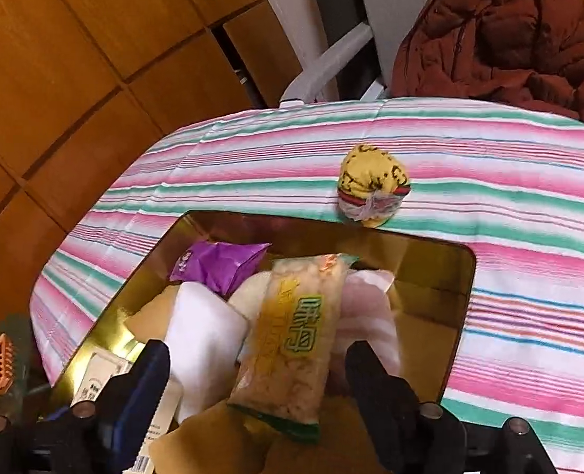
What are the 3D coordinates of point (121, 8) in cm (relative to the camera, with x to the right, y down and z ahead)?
(-44.7, -65.7, 64.9)

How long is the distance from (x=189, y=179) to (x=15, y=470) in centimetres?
47.6

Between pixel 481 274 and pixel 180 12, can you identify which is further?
pixel 180 12

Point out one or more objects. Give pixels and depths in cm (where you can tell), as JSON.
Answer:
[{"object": "yellow snack packet", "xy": [292, 338], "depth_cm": 17.2}, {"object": "desk", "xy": [547, 259]}, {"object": "brown jacket", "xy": [521, 33]}]

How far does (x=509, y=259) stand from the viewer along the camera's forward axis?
0.194m

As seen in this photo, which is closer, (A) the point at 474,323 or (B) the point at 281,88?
(A) the point at 474,323

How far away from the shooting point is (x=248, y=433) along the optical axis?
0.490ft

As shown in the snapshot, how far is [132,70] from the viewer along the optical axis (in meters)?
0.735

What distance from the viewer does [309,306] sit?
7.27 inches

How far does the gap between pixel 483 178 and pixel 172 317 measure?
0.916ft

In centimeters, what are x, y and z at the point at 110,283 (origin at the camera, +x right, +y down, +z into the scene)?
(-23.8, 5.9, 37.8)

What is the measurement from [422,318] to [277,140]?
1.075 ft

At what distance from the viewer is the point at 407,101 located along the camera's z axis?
0.383 m

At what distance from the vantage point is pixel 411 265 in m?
0.203

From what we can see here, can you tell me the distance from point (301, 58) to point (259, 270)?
130.1 cm

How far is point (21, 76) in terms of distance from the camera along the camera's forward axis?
0.498 metres

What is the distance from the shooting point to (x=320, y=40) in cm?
116.0

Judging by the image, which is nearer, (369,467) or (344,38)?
(369,467)
